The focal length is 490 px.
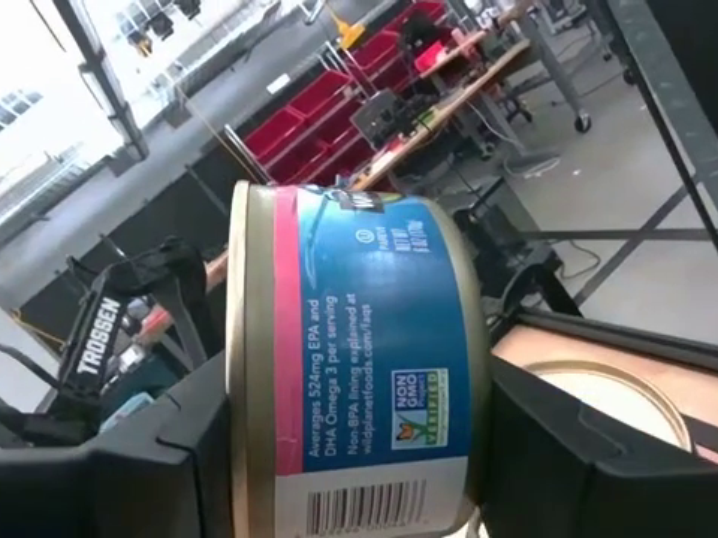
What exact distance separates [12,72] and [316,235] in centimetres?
427.7

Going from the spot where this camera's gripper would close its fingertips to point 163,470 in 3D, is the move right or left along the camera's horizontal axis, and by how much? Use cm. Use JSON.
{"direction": "left", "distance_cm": 2.0}

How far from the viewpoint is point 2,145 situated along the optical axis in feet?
12.23

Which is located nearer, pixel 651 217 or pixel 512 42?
pixel 651 217

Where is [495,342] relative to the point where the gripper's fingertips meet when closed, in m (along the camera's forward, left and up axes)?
(0.569, -0.184, -0.082)

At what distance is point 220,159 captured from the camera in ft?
14.69

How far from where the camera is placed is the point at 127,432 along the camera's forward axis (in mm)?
60

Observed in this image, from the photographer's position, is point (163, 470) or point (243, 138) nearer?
point (163, 470)

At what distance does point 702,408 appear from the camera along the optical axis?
42.7 centimetres

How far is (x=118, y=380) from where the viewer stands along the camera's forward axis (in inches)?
94.75

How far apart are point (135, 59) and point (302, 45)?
5.010ft

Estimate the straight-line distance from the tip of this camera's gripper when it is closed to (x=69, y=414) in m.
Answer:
0.43

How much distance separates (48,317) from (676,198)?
482.4 centimetres

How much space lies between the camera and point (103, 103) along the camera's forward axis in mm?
3884

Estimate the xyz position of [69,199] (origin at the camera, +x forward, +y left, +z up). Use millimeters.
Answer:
(4315, 2729, 655)

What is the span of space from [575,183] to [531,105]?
1.68 m

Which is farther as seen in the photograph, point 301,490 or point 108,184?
point 108,184

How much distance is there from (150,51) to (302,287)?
15.363 feet

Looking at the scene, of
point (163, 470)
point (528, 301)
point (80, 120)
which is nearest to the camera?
point (163, 470)

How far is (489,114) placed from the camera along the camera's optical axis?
3.69 meters

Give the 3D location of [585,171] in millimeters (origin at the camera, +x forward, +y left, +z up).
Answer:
(3064, -1363, 593)

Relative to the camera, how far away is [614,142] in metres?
3.11

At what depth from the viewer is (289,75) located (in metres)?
4.43

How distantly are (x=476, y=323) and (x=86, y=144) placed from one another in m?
5.07

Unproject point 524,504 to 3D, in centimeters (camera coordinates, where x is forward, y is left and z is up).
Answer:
(7.5, -2.5, -3.6)

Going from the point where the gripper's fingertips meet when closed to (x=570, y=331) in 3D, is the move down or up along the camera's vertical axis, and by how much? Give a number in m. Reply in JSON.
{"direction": "down", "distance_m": 0.055}

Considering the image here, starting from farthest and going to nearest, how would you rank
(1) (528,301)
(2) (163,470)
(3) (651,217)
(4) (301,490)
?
(3) (651,217), (1) (528,301), (4) (301,490), (2) (163,470)
